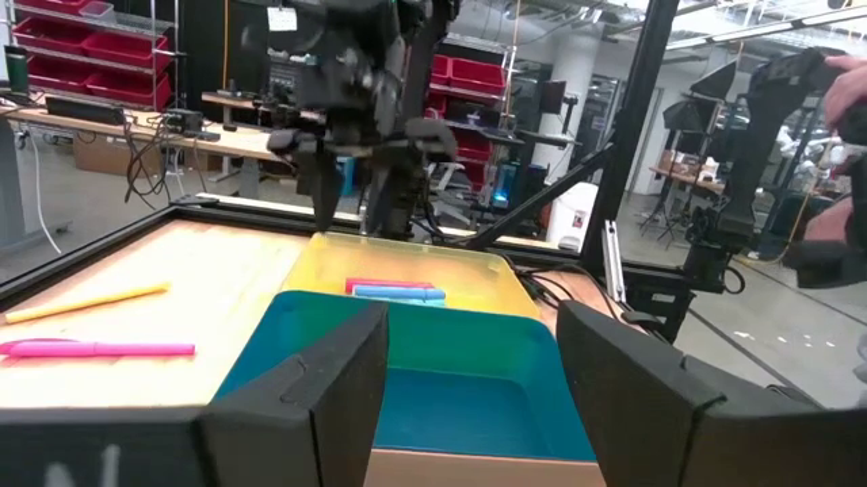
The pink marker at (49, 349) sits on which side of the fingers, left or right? left
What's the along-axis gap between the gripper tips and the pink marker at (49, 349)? 8 inches
